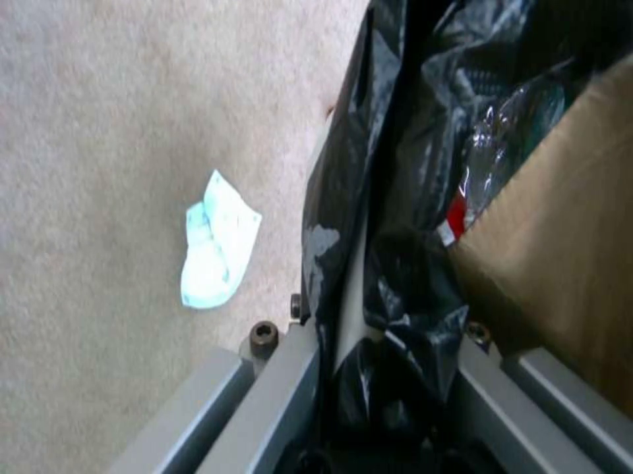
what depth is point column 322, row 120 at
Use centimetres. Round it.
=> 59 cm.
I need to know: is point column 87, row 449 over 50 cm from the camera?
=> No.
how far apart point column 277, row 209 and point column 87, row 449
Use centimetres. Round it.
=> 31 cm.
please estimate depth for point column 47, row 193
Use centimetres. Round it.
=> 29 cm.
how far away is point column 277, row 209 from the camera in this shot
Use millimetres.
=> 501 mm.
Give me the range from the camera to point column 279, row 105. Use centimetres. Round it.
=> 50 cm.
